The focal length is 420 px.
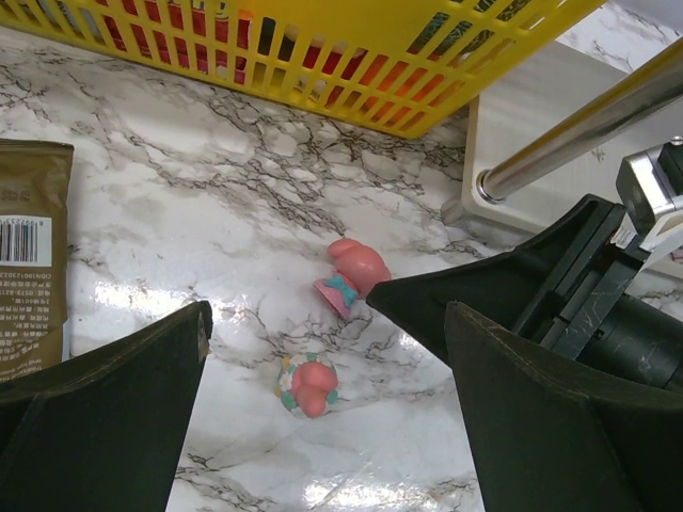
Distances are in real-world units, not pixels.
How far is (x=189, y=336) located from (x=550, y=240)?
15.9 cm

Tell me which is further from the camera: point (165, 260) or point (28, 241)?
point (165, 260)

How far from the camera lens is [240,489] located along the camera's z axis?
29.8 cm

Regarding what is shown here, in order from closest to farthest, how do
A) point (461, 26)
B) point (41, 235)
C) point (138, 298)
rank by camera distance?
1. point (461, 26)
2. point (41, 235)
3. point (138, 298)

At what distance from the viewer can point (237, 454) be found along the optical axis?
30.2 centimetres

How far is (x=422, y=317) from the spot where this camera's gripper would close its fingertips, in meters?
0.083

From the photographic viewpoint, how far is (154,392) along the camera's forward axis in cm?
10.6

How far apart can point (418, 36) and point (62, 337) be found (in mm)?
303

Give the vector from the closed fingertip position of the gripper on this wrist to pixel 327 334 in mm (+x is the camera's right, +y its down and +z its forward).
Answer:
(-8, 41, 192)

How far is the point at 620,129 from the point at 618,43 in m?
0.432

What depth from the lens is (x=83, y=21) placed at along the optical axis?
294mm

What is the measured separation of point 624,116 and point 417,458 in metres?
0.281

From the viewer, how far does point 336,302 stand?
1.027ft

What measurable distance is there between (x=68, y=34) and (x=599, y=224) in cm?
37.5

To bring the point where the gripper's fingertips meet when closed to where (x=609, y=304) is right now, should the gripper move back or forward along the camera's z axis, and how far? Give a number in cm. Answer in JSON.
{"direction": "forward", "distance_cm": 2.7}

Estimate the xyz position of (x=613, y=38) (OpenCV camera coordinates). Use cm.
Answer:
(34.9, -28.9, 53.7)

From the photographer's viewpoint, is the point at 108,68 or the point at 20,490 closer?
the point at 20,490

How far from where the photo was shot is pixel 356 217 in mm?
372

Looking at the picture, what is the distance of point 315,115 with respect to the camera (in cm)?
38.3

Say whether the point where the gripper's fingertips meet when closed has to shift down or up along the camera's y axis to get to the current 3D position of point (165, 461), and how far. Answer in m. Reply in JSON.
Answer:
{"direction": "down", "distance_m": 0.036}

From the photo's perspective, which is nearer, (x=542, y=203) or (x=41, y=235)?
(x=41, y=235)

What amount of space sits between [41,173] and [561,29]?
34.0cm

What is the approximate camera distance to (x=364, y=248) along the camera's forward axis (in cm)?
33.1

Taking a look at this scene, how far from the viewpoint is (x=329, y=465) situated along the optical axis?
0.319 meters

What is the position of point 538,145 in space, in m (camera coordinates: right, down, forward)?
(0.127, -0.076, 0.271)

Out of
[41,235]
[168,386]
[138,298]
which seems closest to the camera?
[168,386]

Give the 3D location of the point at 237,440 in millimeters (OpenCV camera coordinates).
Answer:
(-78, 131, 304)
